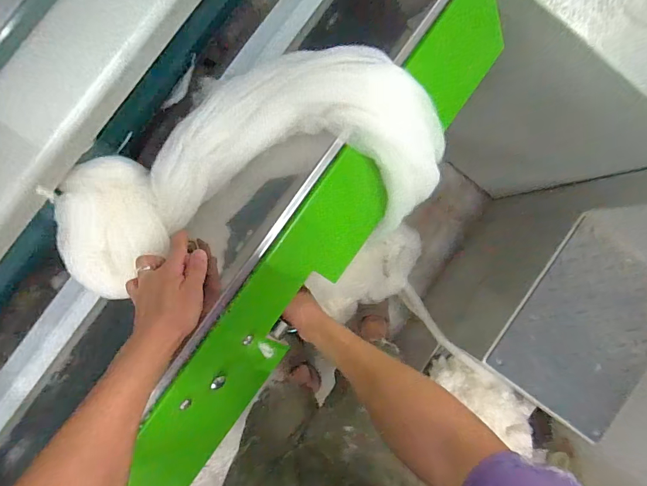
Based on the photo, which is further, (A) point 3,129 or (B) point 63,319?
(B) point 63,319

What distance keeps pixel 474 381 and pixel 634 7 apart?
80.6 centimetres

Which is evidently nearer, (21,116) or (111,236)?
(21,116)

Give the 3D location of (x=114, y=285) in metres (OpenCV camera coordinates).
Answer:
(-0.265, 0.054, 0.489)

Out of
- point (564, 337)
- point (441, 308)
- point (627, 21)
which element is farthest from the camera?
point (441, 308)

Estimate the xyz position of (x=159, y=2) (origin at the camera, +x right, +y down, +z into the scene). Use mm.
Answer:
(-176, -258, 414)

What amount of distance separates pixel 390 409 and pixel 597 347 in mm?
694

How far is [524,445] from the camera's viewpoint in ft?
3.01

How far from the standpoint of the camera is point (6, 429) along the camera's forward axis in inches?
22.29

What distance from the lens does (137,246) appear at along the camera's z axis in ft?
1.63

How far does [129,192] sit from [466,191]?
99.3cm

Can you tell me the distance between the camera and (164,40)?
0.45 metres

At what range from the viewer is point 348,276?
3.792ft

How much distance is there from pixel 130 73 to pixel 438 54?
14.63 inches

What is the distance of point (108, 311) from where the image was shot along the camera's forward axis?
59.8cm

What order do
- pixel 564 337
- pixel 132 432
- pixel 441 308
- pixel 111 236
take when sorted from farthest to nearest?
1. pixel 441 308
2. pixel 564 337
3. pixel 111 236
4. pixel 132 432

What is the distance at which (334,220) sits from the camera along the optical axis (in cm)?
51.8

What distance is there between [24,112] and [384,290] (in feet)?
3.21

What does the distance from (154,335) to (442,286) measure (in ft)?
3.64

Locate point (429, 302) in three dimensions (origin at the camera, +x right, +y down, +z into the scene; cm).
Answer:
(37.9, 21.2, 137.6)

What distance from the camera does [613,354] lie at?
2.865ft

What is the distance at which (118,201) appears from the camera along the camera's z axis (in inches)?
19.20

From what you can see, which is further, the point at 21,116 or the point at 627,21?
the point at 627,21
